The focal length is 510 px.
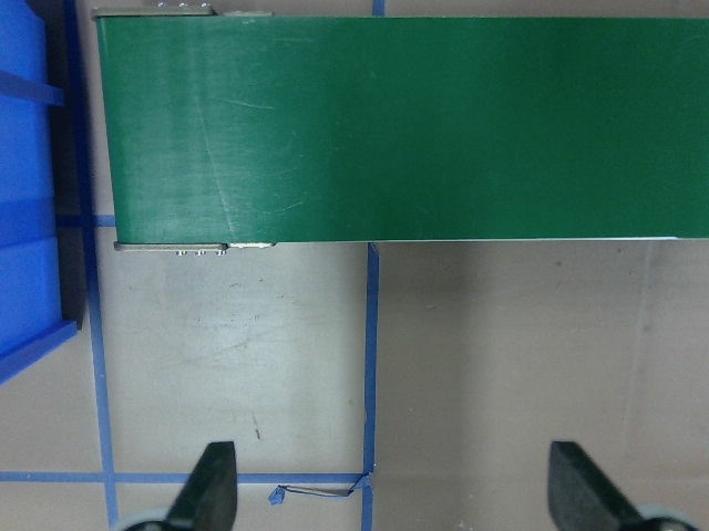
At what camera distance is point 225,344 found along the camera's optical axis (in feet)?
1.485

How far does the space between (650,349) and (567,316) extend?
8.4 cm

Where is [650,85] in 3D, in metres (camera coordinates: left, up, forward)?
(-0.201, 0.125, 0.350)

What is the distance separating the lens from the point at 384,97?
34.9cm

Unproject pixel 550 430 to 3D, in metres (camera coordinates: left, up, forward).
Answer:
(-0.178, -0.151, 0.476)

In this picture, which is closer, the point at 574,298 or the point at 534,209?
the point at 534,209

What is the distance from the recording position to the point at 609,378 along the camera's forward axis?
46.7cm

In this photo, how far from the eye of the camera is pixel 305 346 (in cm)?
45.5

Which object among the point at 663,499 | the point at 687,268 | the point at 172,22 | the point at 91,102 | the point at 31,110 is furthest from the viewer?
the point at 663,499

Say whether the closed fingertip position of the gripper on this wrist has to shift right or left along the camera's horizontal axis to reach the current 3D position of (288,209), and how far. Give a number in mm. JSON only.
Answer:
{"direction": "left", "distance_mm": 61}

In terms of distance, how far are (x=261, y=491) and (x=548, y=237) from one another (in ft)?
1.125

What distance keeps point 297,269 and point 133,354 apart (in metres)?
0.164

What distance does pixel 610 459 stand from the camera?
0.483 metres

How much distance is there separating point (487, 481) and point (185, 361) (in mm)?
301

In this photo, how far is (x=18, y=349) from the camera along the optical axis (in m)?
0.367

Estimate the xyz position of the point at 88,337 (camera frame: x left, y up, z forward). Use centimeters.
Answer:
(23.5, -6.1, 44.8)

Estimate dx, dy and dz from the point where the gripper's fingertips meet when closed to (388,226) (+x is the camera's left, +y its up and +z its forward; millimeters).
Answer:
(-9, 87, 204)

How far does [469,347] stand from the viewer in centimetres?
45.8

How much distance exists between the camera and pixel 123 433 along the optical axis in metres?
0.466

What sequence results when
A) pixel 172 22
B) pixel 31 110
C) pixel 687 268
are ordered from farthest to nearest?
pixel 687 268 > pixel 31 110 > pixel 172 22

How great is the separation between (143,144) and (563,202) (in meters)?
0.295

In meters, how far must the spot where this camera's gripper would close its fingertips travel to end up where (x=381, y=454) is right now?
0.336

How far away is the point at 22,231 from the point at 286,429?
0.880 feet

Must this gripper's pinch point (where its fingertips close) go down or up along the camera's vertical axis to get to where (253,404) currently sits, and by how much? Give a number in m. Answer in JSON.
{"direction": "down", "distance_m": 0.066}

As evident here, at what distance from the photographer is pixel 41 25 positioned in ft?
1.270

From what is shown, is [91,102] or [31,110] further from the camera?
[91,102]

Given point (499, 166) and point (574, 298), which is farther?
point (574, 298)
